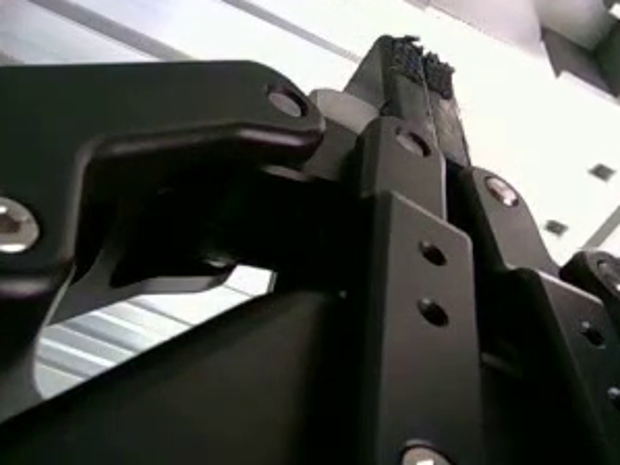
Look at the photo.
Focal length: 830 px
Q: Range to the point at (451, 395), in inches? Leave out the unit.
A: 3.2
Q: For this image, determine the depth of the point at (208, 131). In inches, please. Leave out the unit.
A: 4.1
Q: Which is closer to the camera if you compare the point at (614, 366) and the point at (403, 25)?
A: point at (614, 366)
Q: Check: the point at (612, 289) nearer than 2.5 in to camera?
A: nope
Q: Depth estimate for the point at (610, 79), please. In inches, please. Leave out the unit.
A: 13.4
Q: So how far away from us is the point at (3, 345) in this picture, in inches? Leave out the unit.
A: 3.0
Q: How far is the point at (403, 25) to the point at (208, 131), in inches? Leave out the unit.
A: 11.0
